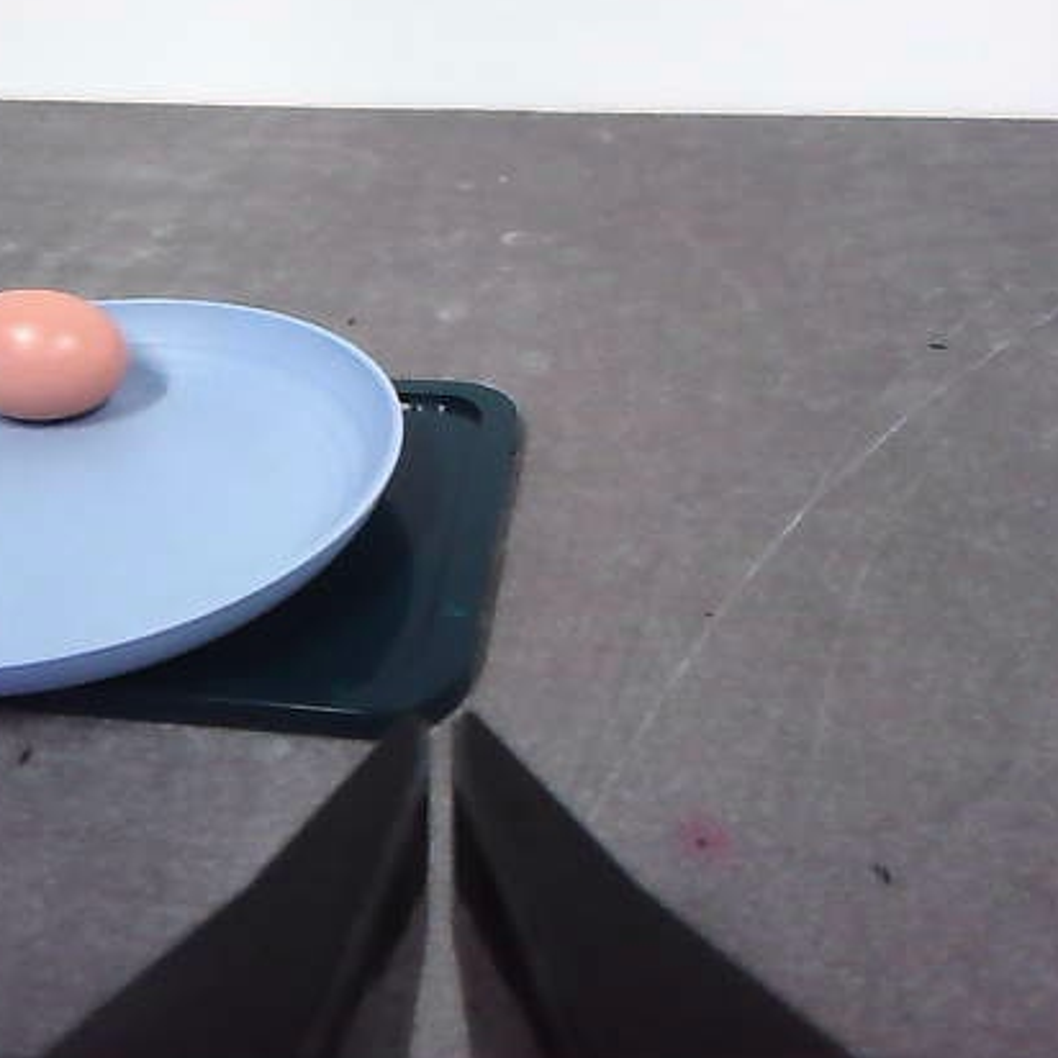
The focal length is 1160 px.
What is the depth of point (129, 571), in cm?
32.6
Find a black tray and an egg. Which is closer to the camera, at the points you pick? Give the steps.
Black tray: at (376, 640), depth ~ 30.1 cm
Egg: at (39, 355), depth ~ 36.7 cm
Comparison: 30.1 < 36.7
Closer to the camera: black tray
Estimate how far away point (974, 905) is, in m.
0.238
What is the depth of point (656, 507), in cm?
35.7
